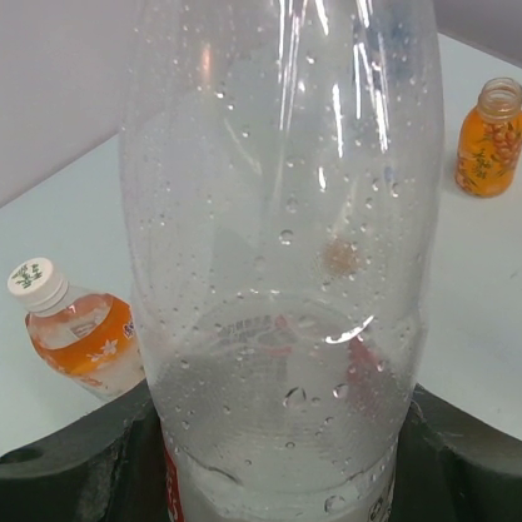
which is nearer, the white cap at (36, 284) or the small orange bottle at (496, 125) It looks like the white cap is nearer.
What would the small orange bottle at (496, 125) measure tip to tip (inches)? Around 4.7 inches, longest side.
Quick check: width of the small orange bottle at (496, 125) (inches)? I'd say 2.4 inches.
the white cap at (36, 284), width
In inches, please. Probably around 1.1 inches.
